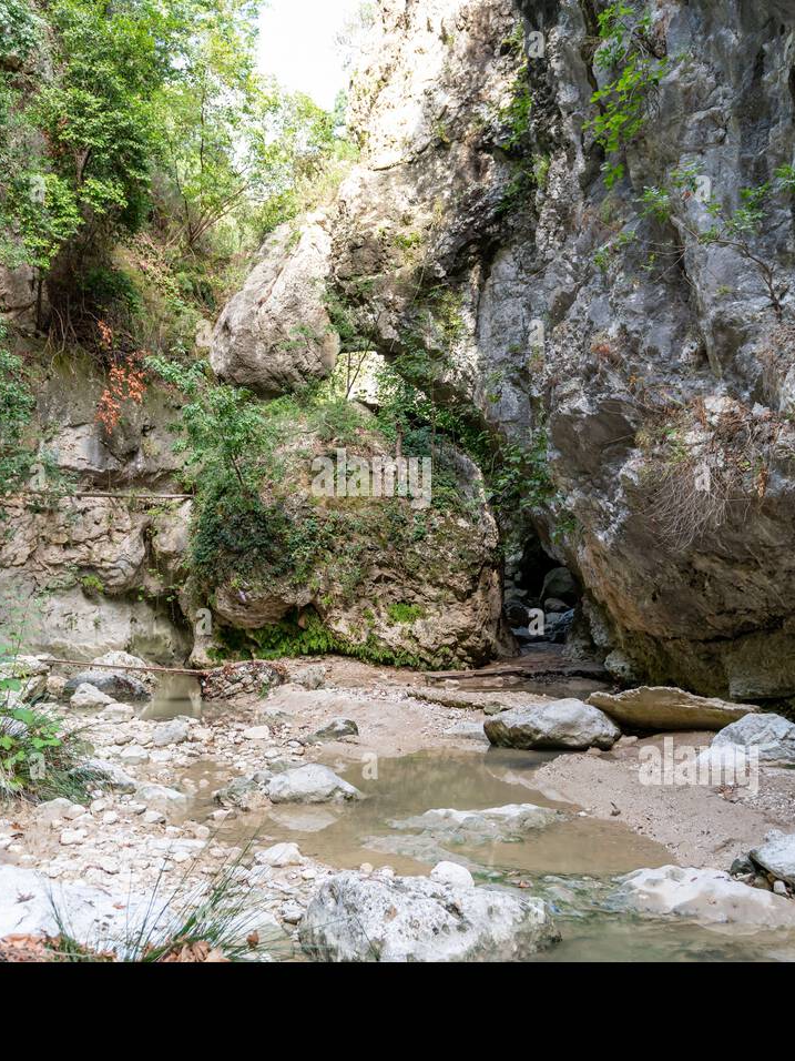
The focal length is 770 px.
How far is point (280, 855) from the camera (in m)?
4.967
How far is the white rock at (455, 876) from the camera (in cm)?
462.5
